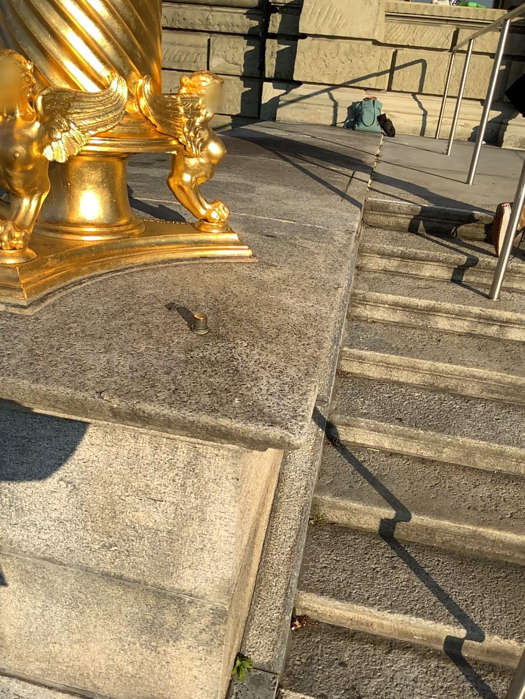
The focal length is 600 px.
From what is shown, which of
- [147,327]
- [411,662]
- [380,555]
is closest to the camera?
[147,327]

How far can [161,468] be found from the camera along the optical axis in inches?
46.7

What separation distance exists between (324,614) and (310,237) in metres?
1.22

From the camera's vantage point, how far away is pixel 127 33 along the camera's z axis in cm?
135

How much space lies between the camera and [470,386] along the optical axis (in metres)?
2.37

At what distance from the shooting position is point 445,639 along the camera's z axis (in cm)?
176

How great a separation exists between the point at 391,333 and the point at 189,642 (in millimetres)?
1584

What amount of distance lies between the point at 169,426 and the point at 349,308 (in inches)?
69.5

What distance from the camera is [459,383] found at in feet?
7.84

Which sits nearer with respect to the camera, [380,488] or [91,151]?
[91,151]

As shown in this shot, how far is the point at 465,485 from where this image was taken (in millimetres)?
2094

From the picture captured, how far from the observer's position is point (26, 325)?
121 cm

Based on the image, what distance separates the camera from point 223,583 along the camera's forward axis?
4.19 feet

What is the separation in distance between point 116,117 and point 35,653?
4.37 ft

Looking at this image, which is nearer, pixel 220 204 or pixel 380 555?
pixel 380 555

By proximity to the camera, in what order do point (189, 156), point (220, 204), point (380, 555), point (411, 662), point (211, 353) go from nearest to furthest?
point (211, 353)
point (189, 156)
point (411, 662)
point (380, 555)
point (220, 204)

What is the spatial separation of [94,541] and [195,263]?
77cm

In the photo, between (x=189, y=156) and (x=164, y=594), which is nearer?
(x=164, y=594)

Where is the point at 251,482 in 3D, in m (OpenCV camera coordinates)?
(-0.02, 0.28, 1.27)

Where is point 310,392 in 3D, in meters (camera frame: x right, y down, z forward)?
(0.09, 0.08, 1.08)

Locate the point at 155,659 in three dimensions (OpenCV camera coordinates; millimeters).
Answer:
(-252, 732, 1411)

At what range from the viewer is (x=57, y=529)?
4.30ft

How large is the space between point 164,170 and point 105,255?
1.37 meters
